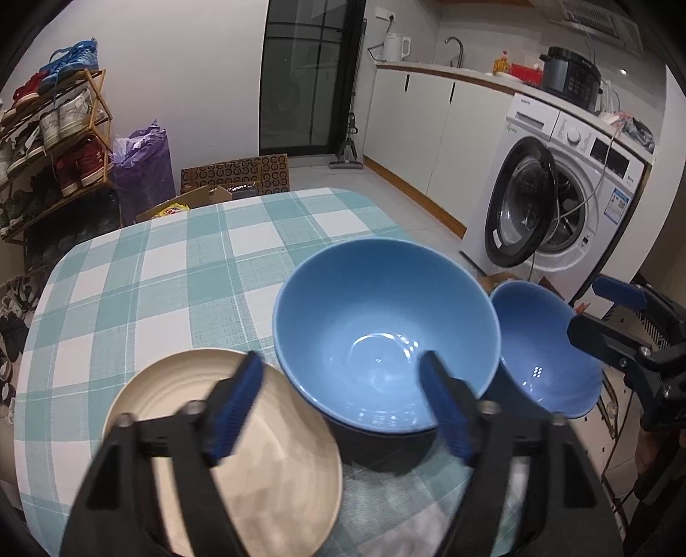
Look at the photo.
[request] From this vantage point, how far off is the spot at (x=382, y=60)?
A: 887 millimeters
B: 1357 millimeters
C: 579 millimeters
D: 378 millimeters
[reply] B
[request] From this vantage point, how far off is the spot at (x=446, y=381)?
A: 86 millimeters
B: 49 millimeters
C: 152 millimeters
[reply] A
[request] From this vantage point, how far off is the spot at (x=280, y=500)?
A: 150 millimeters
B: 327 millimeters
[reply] A
